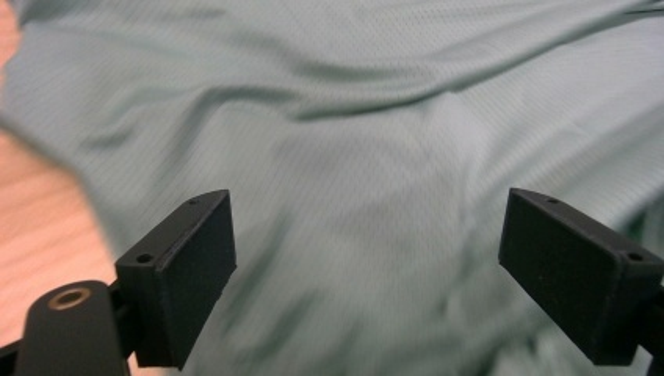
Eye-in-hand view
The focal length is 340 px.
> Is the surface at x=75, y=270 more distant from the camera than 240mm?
No.
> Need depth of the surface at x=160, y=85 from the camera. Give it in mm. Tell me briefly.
The surface at x=160, y=85 sits about 143mm away.
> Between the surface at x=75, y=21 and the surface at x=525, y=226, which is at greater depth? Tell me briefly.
The surface at x=75, y=21, by depth.
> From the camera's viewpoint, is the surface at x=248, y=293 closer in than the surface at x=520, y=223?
No.
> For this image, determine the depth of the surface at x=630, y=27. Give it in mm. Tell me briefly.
Estimated at 185mm.
